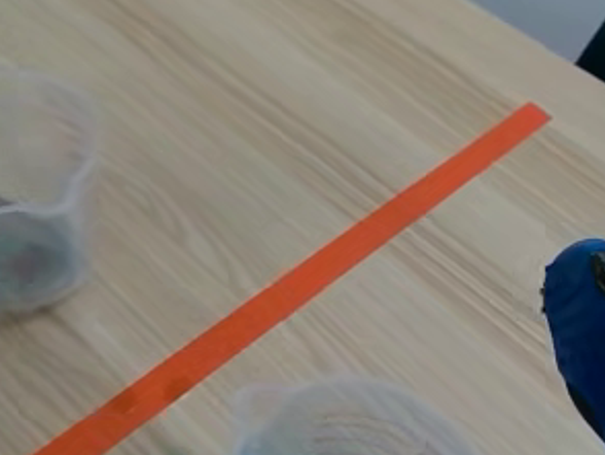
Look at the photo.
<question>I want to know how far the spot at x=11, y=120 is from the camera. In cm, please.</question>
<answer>~39.6 centimeters</answer>
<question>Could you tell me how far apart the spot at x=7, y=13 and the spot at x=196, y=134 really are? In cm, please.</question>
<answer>~17.4 centimeters</answer>
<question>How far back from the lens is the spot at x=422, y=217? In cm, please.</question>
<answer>~47.3 centimeters</answer>
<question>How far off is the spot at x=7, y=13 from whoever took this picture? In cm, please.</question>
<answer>~55.3 centimeters</answer>
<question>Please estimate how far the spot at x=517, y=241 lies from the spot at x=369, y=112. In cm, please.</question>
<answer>~13.0 centimeters</answer>
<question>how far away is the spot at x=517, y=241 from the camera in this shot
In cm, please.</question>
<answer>~46.9 centimeters</answer>
